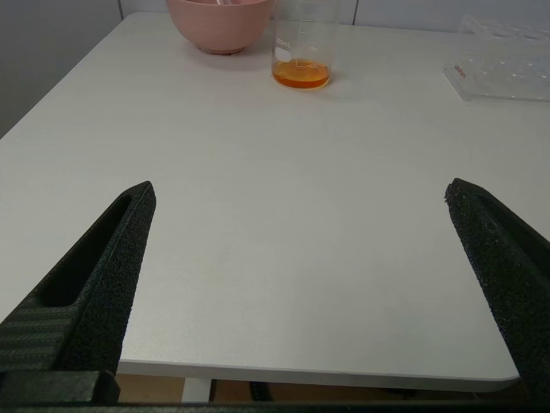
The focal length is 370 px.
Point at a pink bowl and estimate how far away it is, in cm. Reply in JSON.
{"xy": [222, 27], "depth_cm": 46.5}
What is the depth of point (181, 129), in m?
0.378
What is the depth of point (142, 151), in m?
0.349
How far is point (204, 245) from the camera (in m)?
0.271
